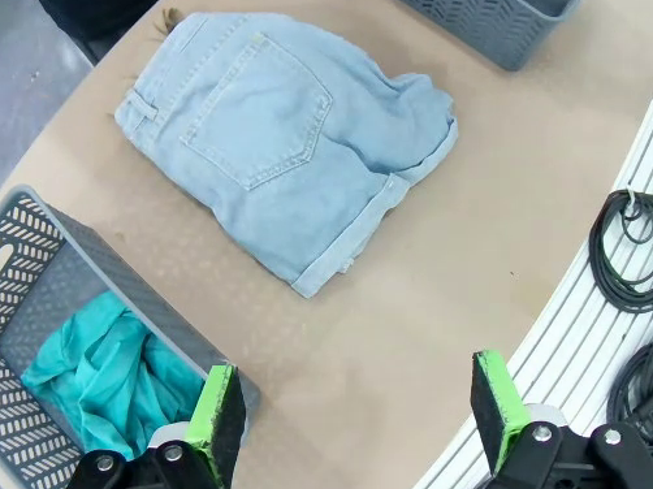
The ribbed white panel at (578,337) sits 59.0cm from the camera.
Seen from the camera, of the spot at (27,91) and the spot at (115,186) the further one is the spot at (27,91).
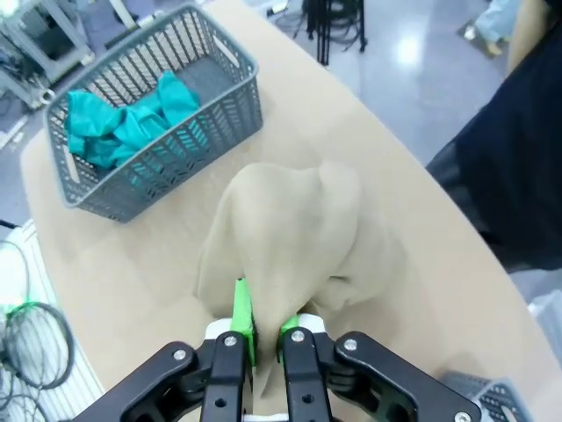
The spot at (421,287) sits 39.2cm from the camera.
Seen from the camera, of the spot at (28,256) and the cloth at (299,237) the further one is the spot at (28,256).
